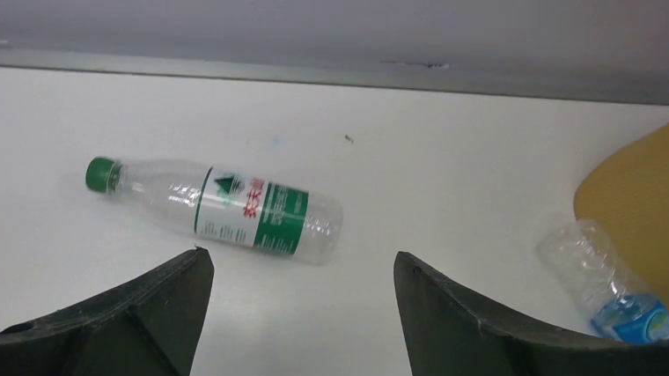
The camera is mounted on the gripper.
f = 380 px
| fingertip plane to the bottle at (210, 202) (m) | 0.12 |
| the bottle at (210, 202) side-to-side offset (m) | left by 0.08 |
